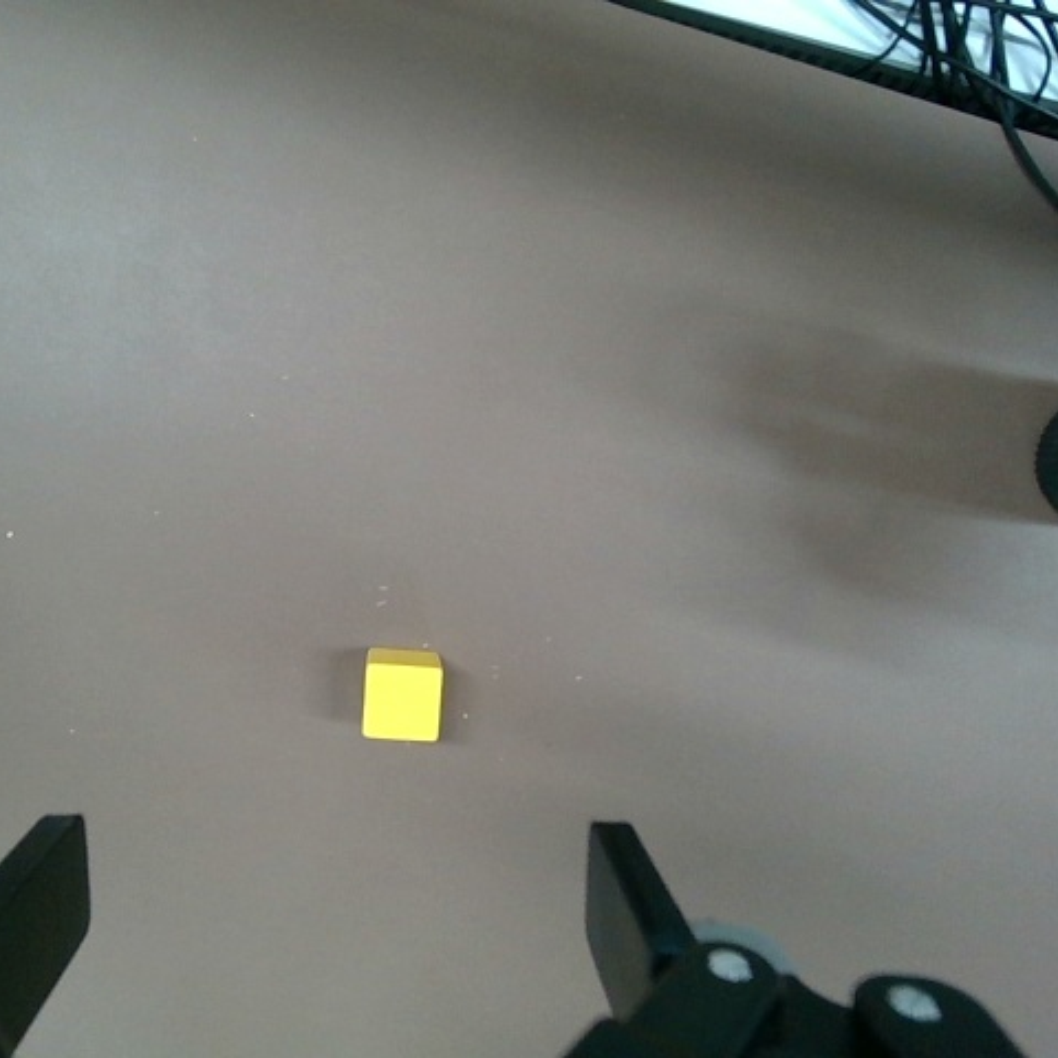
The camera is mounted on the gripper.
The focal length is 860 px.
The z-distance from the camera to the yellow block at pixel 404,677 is 55.5 cm.
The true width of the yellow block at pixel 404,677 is 4.9 cm.
